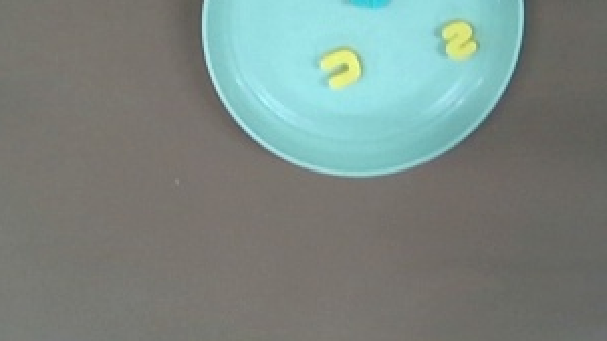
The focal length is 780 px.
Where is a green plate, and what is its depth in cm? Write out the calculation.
Position in the image: (277, 99)
Edge pixels: (202, 21), (525, 21)
Apparent span = 525 - 202 = 323 px
Physical span ≈ 19.8 cm
Depth = focal length × physical span / apparent span = 780 × 19.8 / 323 = 47.8 cm
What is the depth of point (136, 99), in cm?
52.5
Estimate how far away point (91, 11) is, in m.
0.497
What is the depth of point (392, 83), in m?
0.518
